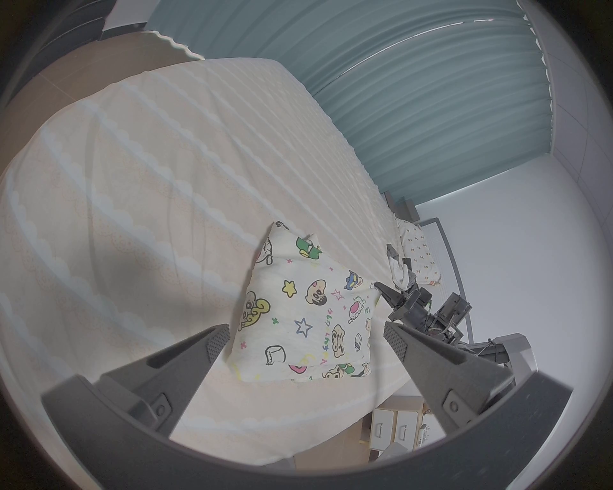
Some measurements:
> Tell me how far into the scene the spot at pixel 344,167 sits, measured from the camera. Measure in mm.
744 mm
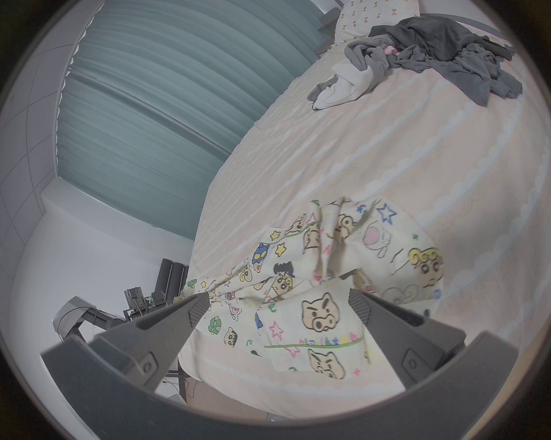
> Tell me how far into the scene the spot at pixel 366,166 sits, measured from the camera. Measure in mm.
202 mm
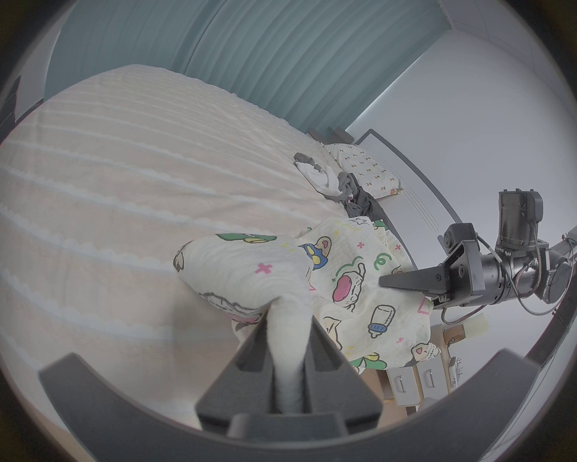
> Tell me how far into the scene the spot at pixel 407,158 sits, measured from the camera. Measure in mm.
1001 mm
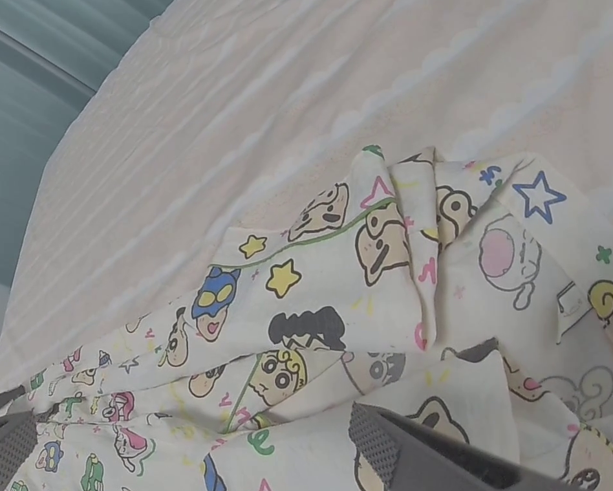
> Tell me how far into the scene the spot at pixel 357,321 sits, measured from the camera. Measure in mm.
165 mm
